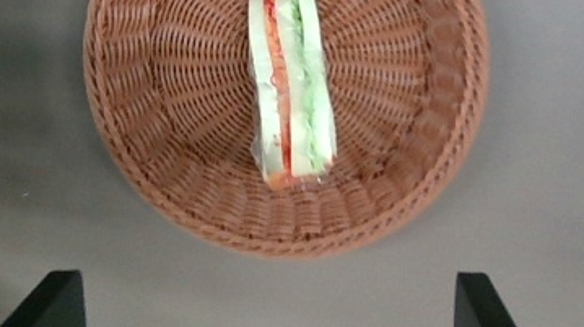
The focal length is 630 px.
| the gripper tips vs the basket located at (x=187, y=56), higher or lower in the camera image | lower |
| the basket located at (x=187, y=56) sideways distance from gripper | left by 4 in |
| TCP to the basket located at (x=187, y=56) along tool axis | 14 in |
